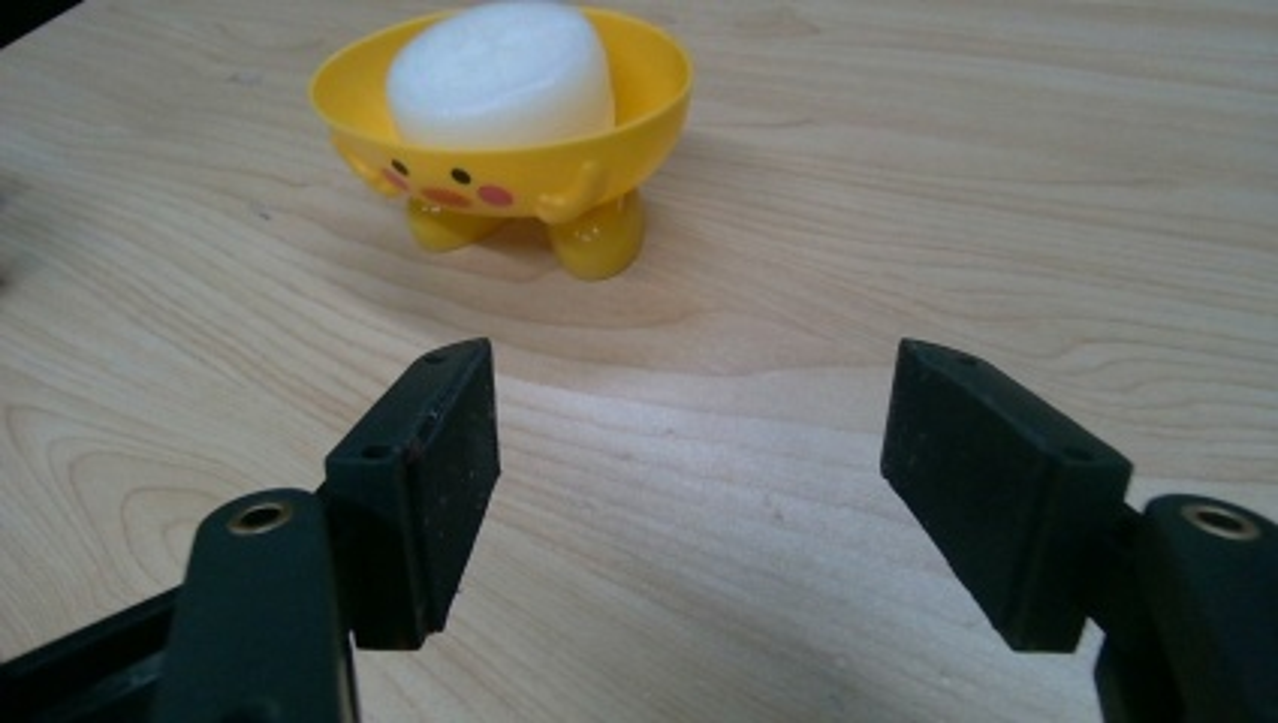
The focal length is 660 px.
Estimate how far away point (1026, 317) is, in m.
0.178
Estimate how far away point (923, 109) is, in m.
0.237
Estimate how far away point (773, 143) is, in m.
0.240
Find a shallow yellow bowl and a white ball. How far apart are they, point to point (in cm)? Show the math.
Shallow yellow bowl: pixel (565, 182), depth ~ 17.4 cm
White ball: pixel (498, 82), depth ~ 17.4 cm
Offset in the image plane ~ 3.2 cm
Depth offset = 17.4 - 17.4 = 0.0 cm
Straight-line distance = sqrt(offset in the image plane**2 + depth offset**2) = sqrt(3.2**2 + 0.0**2) = 3.2 cm
